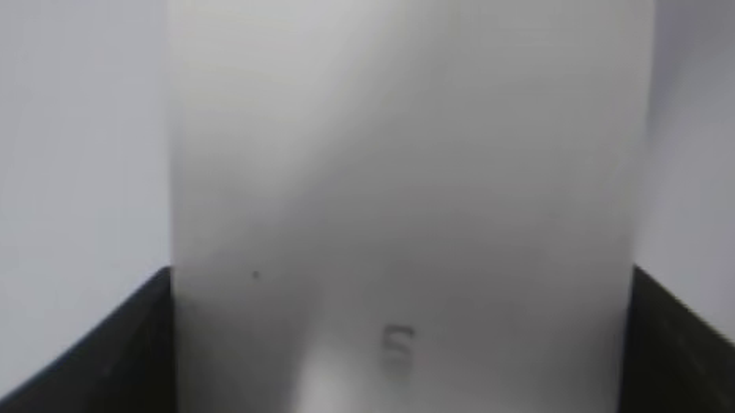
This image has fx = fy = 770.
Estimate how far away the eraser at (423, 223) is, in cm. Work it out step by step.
Physical size: about 6.1 cm
Opposite edges: (172, 223), (633, 223)
Apparent size = 633 - 172 = 461 px
Depth = focal length * physical size / apparent size = 770 * 6.1 / 461 = 10.2 cm
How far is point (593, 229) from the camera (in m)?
0.102
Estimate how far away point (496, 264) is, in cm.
10.2
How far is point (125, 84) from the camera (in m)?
0.185
